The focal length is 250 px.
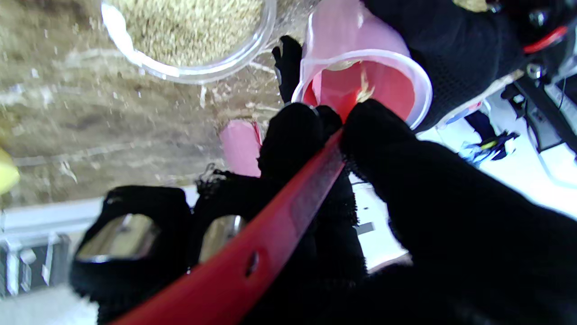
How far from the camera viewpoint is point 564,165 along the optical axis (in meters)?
1.72

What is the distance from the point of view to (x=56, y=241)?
19.87 inches

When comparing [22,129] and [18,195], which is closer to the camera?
[22,129]

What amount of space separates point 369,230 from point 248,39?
0.92 m

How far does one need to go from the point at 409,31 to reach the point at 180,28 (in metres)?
0.19

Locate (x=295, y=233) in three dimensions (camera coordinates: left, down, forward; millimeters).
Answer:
(-4, 20, 68)

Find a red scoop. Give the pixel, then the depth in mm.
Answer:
[280,217], 64 mm

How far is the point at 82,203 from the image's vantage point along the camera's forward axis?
0.49 m

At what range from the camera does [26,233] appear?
48.5 centimetres

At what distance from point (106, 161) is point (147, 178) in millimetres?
103

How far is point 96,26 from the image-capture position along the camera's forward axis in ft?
0.63

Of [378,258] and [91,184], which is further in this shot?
[378,258]

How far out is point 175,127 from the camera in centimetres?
35.2

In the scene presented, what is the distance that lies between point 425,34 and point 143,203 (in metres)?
0.15

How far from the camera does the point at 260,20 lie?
236 millimetres

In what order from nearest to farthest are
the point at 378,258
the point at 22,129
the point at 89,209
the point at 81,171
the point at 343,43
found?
1. the point at 343,43
2. the point at 22,129
3. the point at 81,171
4. the point at 89,209
5. the point at 378,258

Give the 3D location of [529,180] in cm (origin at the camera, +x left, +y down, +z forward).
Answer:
(-181.8, 13.8, 176.6)

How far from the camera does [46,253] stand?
48.7 cm
